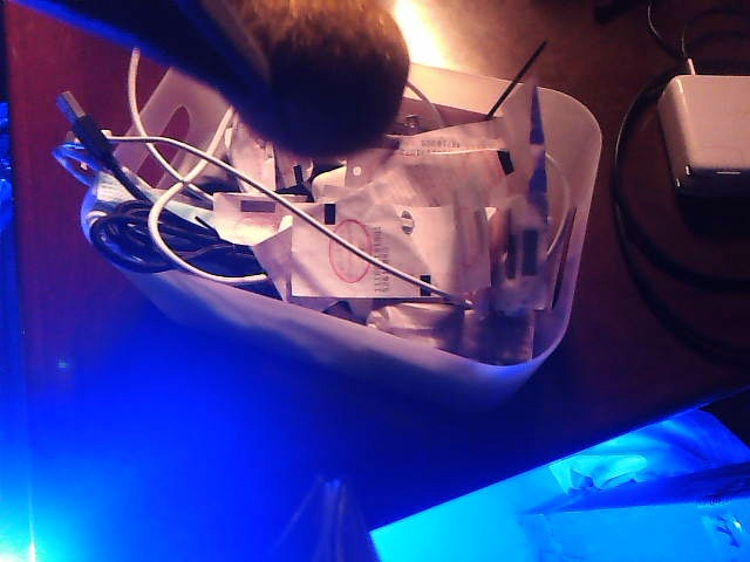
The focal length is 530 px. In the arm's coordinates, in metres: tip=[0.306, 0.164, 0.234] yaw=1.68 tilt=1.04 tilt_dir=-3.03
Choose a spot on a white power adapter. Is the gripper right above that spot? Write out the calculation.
White power adapter: at (704, 110)
Spot straight below the gripper: (363, 534)
Error right in the picture ≈ 0.205 m
Error up in the picture ≈ 0.242 m
Picture right, in the arm's axes = (cos(yaw), sin(yaw)) = (cos(1.68), sin(1.68)) = (-0.109, 0.994)
Picture up, in the arm's axes = (-sin(yaw), cos(yaw)) = (-0.994, -0.109)
Move = error right * picture right + error up * picture up = 0.205 * (-0.109, 0.994) + 0.242 * (-0.994, -0.109) = (-0.263, 0.177) m
New position = tip + move = (0.306, 0.164) + (-0.263, 0.177) = (0.043, 0.341) m
Distance to move = sqrt((-0.263)^2 + 0.177^2) = 0.317 m
Lined up (within 0.02 m)? 0.317 >= 0.02, so no
